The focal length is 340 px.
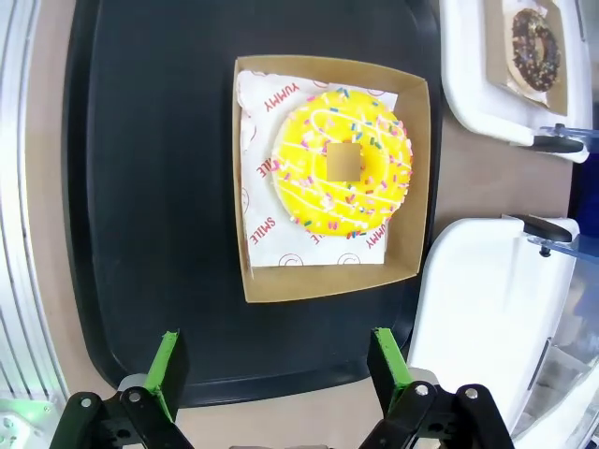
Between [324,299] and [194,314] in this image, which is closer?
[194,314]

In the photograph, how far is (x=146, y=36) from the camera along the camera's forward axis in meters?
0.176

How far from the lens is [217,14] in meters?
0.186

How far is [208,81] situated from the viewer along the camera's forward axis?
196 mm

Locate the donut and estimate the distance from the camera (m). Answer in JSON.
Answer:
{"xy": [341, 173], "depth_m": 0.200}

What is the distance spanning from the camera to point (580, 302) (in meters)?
0.366

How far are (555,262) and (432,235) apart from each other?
258 mm

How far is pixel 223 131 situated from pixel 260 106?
2.9 cm

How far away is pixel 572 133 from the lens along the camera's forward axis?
0.244 m

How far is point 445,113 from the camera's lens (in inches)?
10.24

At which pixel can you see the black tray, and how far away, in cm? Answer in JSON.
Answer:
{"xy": [151, 187], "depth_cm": 20.0}

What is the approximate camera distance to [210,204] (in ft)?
0.705

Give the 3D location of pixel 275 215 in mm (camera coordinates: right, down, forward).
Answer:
(-17, -11, 229)

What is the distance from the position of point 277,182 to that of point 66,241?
14.2 cm

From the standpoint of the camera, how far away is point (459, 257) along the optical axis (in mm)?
279

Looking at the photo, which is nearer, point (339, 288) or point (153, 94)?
point (153, 94)

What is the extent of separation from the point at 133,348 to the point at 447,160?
0.296 metres

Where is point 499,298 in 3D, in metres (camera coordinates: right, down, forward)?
(0.226, 0.077, 0.333)
